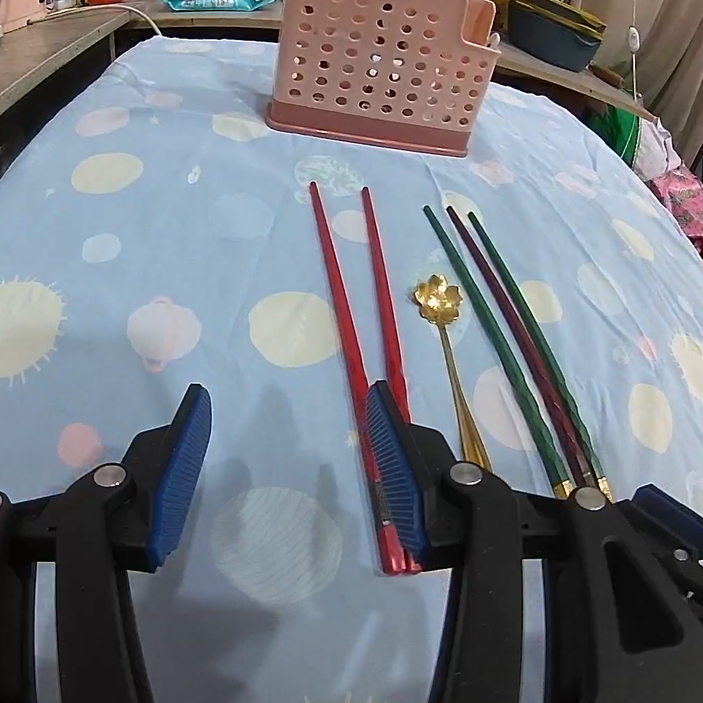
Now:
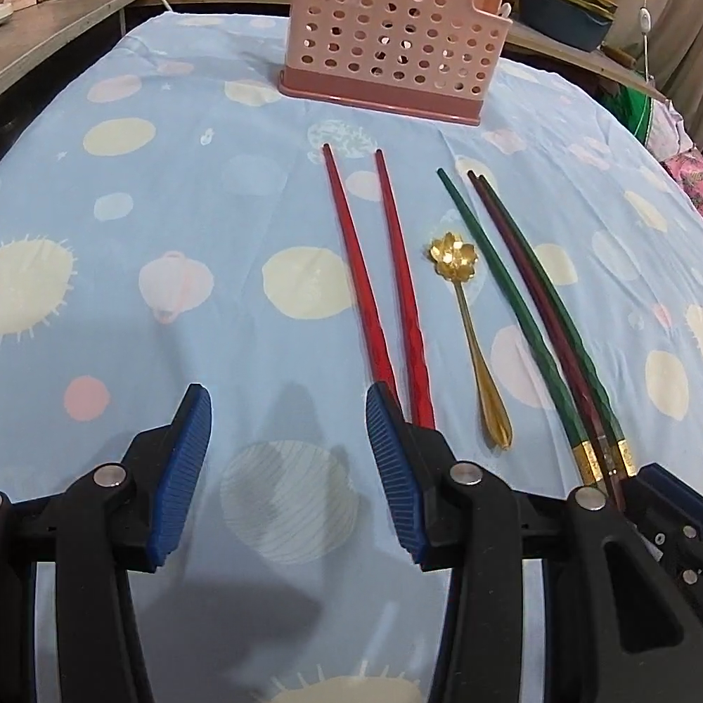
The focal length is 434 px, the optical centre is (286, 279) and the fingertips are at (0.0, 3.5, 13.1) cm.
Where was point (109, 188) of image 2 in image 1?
[97, 229]
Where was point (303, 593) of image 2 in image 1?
[290, 629]
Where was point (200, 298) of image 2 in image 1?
[188, 346]
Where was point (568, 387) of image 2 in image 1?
[550, 426]
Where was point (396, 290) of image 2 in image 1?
[381, 334]
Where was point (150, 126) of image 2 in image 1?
[138, 162]
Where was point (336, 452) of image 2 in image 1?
[321, 498]
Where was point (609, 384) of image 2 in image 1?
[592, 422]
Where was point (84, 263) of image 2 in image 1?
[73, 307]
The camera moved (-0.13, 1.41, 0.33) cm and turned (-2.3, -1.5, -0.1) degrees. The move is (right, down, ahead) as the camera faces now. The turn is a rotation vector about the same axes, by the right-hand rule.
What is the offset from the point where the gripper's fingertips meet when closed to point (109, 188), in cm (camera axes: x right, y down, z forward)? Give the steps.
Same point in image 1: (97, 229)
Lens distortion: too large to triangulate
Depth ≈ 24.0 cm
Right of the camera ≈ -10.6 cm
Down from the camera ≈ -5.4 cm
Offset = (right, down, depth) − fingertips = (-10.6, -5.4, 24.0) − (0.0, 3.5, 13.1) = (-10.6, -8.9, 10.9) cm
Would the fingertips close on that exact spot? no
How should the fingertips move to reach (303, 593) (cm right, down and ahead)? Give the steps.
Same point in image 1: (290, 629)
Lens distortion: too large to triangulate
Depth ≈ 11.5 cm
Right of the camera ≈ 0.5 cm
Down from the camera ≈ 10.4 cm
Offset = (right, down, depth) − fingertips = (0.5, 10.4, 11.5) − (0.0, 3.5, 13.1) = (0.5, 6.9, -1.6) cm
Would the fingertips close on that exact spot? no
